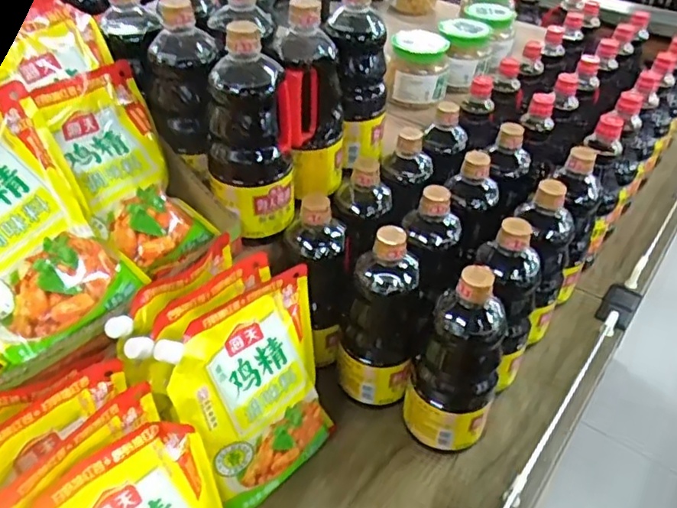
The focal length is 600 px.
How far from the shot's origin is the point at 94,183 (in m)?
0.644

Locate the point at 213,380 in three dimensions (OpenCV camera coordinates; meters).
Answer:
(-0.123, 0.125, 0.590)

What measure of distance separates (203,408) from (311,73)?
1.304 feet

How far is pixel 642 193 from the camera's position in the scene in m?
1.253

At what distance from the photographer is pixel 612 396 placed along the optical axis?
193.1cm

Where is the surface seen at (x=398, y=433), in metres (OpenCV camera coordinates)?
(0.076, 0.226, 0.756)

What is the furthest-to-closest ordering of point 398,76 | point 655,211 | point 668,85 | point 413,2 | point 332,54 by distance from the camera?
1. point 413,2
2. point 655,211
3. point 668,85
4. point 398,76
5. point 332,54

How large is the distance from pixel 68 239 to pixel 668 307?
84.44 inches

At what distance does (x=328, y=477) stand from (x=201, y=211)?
361mm

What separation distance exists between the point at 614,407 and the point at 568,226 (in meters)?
1.341

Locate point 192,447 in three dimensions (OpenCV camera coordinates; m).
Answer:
(-0.132, 0.175, 0.542)

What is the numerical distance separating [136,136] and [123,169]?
53 millimetres

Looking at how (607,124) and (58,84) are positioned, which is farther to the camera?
(607,124)

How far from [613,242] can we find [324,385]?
2.269 ft

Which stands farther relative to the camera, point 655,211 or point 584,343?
point 655,211

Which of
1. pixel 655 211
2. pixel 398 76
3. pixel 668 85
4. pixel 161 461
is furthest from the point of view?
pixel 655 211

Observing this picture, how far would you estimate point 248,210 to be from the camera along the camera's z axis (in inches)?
28.17

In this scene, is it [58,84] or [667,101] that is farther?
[667,101]

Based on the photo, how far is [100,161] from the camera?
0.657m

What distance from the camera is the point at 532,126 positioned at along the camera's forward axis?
0.968m

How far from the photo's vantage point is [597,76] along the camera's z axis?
1093 millimetres

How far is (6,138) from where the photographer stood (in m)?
0.584

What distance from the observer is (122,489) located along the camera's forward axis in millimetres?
494
